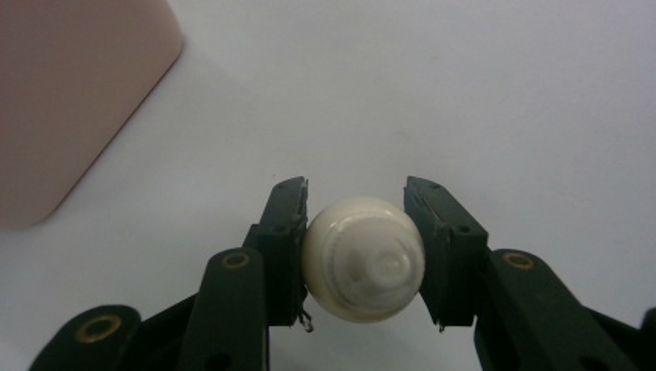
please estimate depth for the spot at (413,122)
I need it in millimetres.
195mm
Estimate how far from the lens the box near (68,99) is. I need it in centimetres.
15.4cm
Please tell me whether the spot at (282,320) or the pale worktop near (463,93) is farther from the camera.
the pale worktop near (463,93)
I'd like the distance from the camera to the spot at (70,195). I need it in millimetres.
185mm
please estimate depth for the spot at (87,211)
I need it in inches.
7.2in
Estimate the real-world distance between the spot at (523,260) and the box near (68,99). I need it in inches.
7.5in
